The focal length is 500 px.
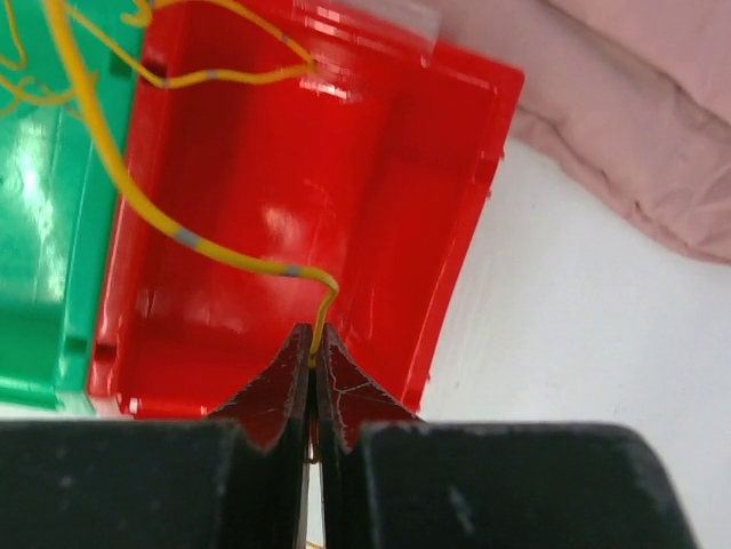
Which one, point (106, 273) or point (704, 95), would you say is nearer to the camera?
point (106, 273)

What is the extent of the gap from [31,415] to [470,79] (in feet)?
0.817

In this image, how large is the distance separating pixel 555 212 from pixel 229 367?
0.191m

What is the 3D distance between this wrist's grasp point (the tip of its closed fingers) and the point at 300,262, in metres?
0.099

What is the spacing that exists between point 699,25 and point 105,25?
0.260m

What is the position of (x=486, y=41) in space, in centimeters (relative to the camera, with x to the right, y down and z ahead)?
(5.1, -10.1, 21.9)

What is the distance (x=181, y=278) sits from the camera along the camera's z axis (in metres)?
0.230

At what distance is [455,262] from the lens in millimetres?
183

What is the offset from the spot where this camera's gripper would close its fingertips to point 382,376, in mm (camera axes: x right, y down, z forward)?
(23, 25, 58)

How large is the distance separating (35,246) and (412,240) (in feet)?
0.546

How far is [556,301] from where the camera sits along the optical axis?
0.294m

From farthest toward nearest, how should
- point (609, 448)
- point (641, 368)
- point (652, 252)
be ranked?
1. point (641, 368)
2. point (652, 252)
3. point (609, 448)

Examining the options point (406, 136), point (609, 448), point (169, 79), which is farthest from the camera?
point (406, 136)

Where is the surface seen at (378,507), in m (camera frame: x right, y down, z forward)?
(0.001, 0.015, 0.032)

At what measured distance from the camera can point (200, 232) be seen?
0.743ft

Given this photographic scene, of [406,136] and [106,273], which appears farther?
[406,136]

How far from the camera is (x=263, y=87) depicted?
0.708 feet

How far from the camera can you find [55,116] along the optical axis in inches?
7.71

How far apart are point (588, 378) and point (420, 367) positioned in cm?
17.3

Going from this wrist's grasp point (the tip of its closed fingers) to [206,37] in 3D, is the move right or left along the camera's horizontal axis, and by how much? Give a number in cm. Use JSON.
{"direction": "left", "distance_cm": 3.4}

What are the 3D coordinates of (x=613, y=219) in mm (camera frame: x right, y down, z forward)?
(137, -31, 289)

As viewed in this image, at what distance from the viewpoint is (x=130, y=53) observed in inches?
5.27

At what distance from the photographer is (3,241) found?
0.667 ft

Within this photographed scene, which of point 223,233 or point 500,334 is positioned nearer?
point 223,233

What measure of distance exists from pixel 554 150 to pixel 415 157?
87 mm

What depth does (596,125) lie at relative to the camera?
0.812 ft

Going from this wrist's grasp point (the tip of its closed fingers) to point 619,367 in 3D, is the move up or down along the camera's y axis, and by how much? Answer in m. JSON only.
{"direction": "down", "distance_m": 0.040}
